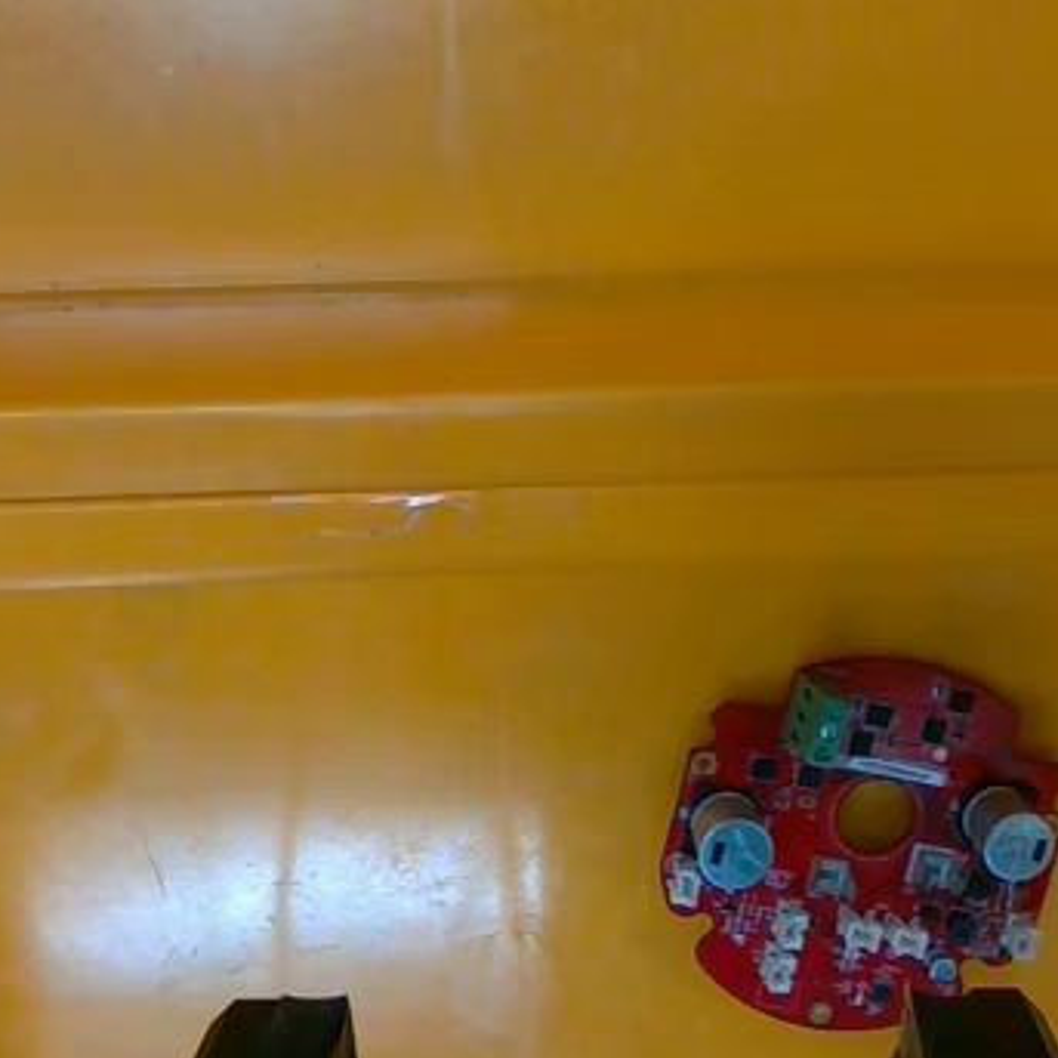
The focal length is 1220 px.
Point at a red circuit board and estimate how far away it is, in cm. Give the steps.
Location: (806, 926)
Edge pixels: (677, 803), (1048, 884)
Size in pixels = sqrt((1048 - 677)**2 + (884 - 803)**2) = 380 px
Actual size ~ 8.9 cm
Depth = focal length * actual size / size in pixels = 1220 * 8.9 / 380 = 28.6 cm
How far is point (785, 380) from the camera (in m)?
0.18
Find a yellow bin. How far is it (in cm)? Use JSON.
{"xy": [436, 177], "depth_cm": 23.4}
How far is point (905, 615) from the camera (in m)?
0.27
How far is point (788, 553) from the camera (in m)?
0.19
